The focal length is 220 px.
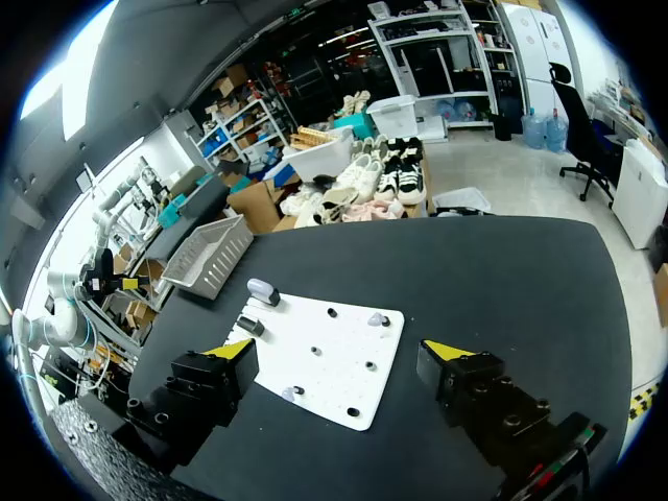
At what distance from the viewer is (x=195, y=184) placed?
2.892 meters

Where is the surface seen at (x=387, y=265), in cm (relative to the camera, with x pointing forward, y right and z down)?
(34.5, 7.8, 0.6)

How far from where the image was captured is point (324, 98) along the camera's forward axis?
118.73 inches

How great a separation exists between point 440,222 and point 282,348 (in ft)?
1.103

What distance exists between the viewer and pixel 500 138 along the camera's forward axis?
69.72 inches

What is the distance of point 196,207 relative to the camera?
121.9 centimetres

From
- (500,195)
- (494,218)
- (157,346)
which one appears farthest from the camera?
(500,195)

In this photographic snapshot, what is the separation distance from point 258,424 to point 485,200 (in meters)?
1.721

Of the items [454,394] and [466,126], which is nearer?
[454,394]

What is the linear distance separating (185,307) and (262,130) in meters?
3.638

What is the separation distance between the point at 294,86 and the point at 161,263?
11.520 feet

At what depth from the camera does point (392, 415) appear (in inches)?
7.74

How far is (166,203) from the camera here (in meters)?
2.328

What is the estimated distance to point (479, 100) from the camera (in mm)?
1756

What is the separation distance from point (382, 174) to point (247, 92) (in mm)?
3283

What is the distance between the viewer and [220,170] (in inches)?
148.79

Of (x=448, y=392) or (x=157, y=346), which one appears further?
(x=157, y=346)

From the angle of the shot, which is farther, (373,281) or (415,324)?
(373,281)

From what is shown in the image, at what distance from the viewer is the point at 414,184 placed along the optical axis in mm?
782

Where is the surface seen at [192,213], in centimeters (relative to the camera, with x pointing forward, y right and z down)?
(120.6, -96.9, -32.4)

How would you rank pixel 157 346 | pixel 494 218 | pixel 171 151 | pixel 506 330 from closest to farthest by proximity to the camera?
1. pixel 506 330
2. pixel 494 218
3. pixel 157 346
4. pixel 171 151

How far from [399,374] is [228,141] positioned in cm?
454.0

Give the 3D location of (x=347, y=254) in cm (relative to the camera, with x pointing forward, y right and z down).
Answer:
(40.0, 1.5, -1.5)
